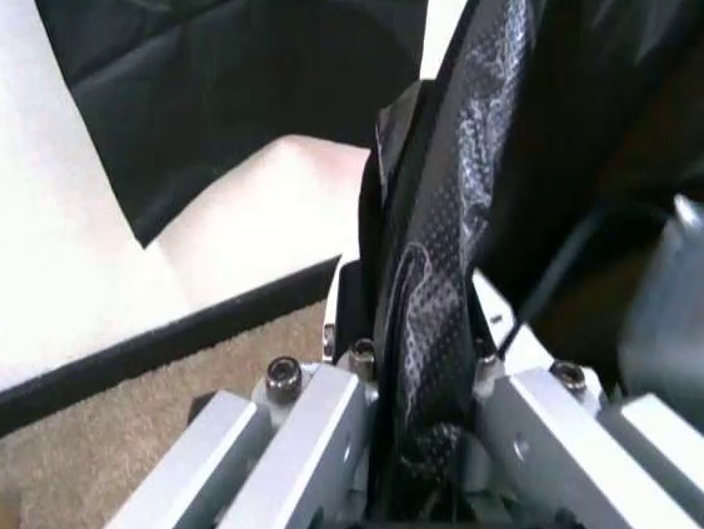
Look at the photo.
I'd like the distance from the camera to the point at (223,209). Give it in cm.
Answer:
44.8cm
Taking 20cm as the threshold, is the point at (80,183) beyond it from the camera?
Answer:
yes
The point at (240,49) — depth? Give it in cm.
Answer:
34.3cm
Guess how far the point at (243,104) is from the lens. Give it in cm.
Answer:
36.9cm
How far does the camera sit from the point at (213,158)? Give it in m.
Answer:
0.368m
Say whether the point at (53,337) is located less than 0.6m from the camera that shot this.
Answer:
yes
